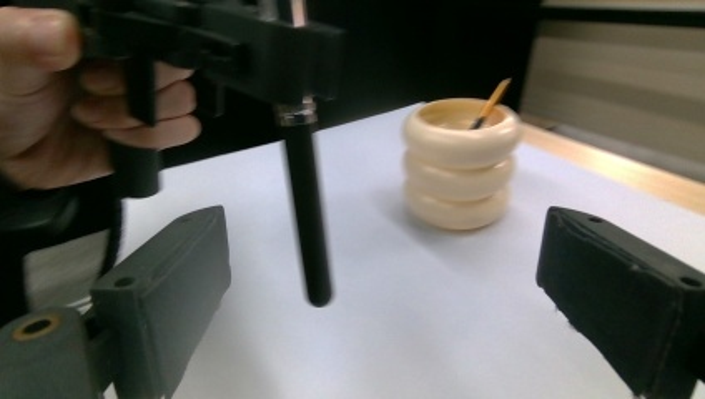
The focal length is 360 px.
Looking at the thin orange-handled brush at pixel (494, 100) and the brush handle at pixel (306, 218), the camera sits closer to the brush handle.
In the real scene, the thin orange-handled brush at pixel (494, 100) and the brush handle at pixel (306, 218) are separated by 26.3 centimeters, point to point.
